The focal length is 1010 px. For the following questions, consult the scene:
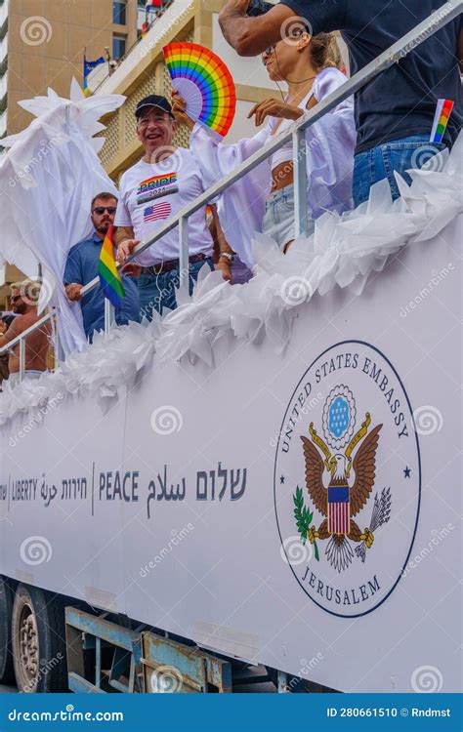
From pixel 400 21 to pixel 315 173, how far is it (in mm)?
707

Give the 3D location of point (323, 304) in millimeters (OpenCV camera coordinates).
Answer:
(308, -207, 3367)

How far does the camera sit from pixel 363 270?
3078mm

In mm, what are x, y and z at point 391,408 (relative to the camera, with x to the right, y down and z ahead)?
(465, 124, 2941)

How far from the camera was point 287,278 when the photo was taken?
3.56 meters

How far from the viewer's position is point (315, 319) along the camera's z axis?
341 cm

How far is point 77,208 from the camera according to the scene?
7277 mm

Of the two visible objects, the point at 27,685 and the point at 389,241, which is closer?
the point at 389,241

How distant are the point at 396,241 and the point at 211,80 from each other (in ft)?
8.56

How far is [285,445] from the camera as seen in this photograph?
354 centimetres

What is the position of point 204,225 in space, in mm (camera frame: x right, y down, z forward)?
(-147, -766, 5523)

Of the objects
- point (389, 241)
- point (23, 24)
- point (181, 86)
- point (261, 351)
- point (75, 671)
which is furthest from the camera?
point (23, 24)

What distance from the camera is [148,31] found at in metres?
19.2

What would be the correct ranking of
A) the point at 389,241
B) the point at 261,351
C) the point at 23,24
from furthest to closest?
1. the point at 23,24
2. the point at 261,351
3. the point at 389,241

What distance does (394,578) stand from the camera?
286 centimetres

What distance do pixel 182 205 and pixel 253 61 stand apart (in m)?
9.69

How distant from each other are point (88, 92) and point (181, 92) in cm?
1932

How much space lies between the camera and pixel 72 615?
6309 millimetres

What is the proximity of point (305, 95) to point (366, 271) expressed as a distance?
1579 mm

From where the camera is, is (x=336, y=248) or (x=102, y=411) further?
(x=102, y=411)

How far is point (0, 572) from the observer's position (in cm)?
796

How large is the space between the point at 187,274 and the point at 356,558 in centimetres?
212
